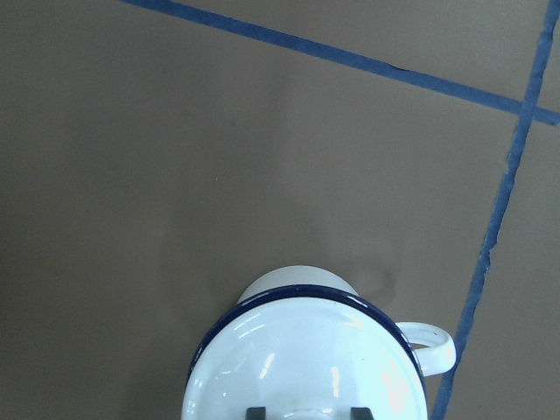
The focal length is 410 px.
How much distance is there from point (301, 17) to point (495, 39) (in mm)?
136

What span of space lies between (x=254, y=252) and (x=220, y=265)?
0.025 meters

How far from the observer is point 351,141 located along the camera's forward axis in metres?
0.283

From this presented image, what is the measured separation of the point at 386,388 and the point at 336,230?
0.434 feet

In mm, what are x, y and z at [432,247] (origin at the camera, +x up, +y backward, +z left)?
(-25, -283, -106)

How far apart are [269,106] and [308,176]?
5.6cm

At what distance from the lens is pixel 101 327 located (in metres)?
0.286

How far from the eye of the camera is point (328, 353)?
6.46 inches

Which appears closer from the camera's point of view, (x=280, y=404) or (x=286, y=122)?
(x=280, y=404)

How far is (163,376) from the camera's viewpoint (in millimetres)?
286

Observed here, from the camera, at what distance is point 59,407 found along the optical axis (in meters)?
0.287

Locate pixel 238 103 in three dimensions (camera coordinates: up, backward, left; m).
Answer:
(0.075, -0.284, 0.029)

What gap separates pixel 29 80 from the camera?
28.5cm

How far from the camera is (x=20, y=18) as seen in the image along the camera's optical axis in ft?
0.937

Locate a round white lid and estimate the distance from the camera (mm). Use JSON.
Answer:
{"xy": [306, 358], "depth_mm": 163}

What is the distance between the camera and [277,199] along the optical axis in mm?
284

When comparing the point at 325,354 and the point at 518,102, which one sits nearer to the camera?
the point at 325,354

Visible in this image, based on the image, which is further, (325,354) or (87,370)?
(87,370)
